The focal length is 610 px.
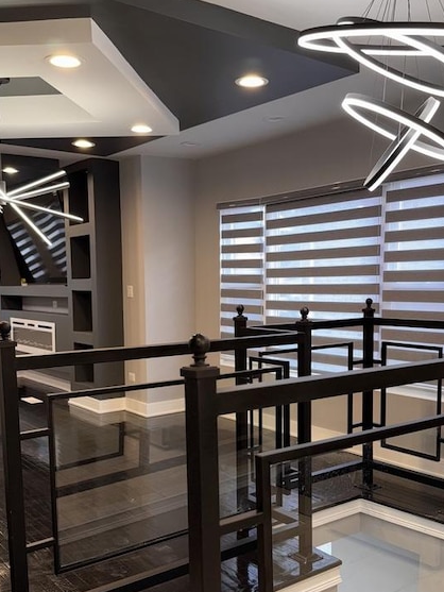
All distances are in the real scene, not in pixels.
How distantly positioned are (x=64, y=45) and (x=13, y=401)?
6.18 feet

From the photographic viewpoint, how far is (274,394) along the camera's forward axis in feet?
4.12

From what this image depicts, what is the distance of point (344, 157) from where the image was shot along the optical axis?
5047mm

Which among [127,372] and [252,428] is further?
[127,372]

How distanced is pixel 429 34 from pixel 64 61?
190 cm

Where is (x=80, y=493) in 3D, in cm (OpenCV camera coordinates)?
(-60, 84, 252)

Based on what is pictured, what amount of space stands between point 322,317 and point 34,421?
9.79 feet

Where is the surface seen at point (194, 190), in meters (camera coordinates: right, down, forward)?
(-0.29, -1.13, 6.73)

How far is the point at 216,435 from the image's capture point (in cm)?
119

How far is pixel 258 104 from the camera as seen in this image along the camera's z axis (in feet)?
14.7

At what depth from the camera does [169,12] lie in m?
2.93

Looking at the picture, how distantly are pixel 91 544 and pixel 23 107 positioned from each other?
3.17 metres

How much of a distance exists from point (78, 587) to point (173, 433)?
1156 millimetres

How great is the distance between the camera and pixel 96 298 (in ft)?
21.3

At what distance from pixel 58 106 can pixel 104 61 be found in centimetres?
130

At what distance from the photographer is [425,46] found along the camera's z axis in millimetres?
2222

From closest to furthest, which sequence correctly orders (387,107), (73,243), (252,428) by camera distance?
(387,107) < (252,428) < (73,243)

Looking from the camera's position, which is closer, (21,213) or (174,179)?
(21,213)

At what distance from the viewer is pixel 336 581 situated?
277cm

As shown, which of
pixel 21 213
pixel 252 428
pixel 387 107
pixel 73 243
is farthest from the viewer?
pixel 73 243

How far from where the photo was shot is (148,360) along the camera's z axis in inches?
250

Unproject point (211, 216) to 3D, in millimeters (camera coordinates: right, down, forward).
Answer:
(-106, -832, 6522)

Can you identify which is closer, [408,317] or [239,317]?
[239,317]
